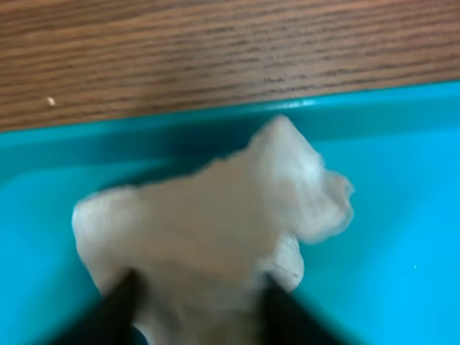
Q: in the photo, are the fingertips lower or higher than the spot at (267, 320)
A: higher
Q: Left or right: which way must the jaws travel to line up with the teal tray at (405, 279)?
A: right
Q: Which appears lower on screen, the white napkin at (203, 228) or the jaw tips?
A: the jaw tips
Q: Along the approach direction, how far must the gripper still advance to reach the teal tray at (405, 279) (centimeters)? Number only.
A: 1.4
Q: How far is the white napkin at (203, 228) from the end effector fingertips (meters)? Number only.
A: 0.018
